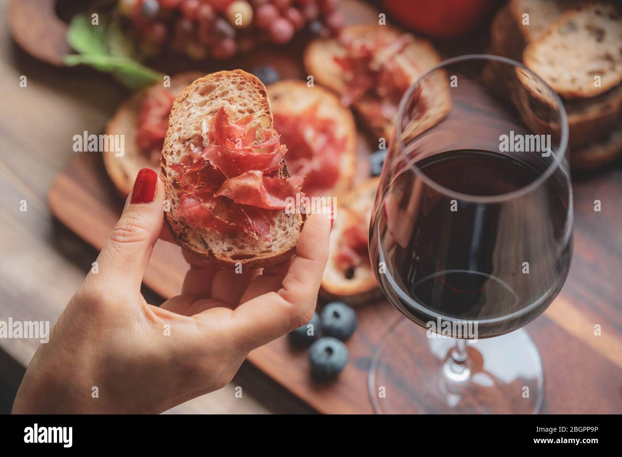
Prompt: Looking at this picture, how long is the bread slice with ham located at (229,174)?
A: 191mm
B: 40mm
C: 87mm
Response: C

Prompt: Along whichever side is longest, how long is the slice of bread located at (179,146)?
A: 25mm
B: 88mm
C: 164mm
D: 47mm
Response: B

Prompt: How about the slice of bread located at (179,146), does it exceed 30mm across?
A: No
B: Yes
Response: B

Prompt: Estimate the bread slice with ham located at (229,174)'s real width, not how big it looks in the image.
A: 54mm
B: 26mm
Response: A

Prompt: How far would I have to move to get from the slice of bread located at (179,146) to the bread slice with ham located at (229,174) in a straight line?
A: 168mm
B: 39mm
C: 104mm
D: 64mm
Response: B

